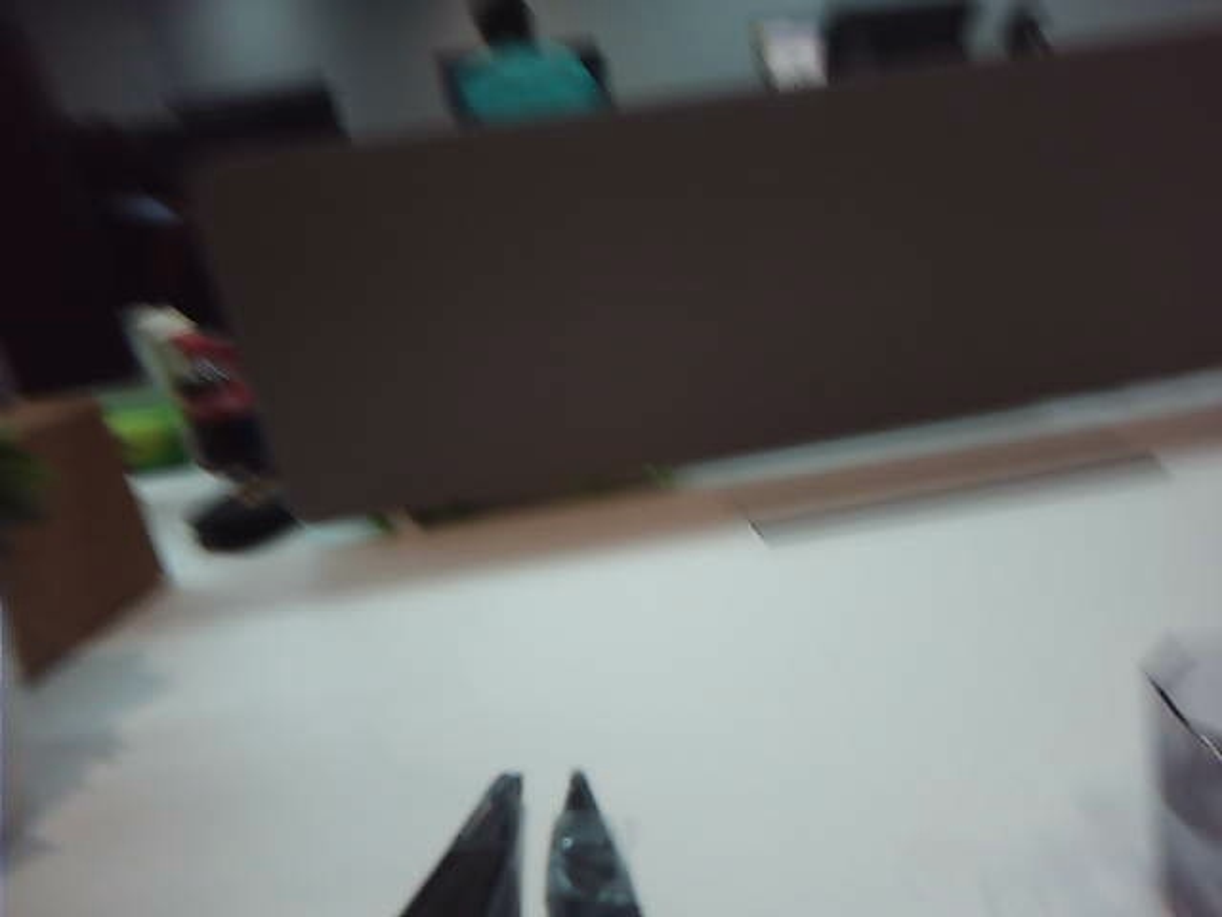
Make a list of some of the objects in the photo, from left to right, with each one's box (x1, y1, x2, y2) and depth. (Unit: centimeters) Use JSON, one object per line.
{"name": "brown cardboard box", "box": [0, 397, 162, 676], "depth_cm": 68.2}
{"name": "green object", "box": [99, 388, 189, 472], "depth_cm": 99.3}
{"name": "dark brown partition panel", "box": [200, 36, 1222, 518], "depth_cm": 78.2}

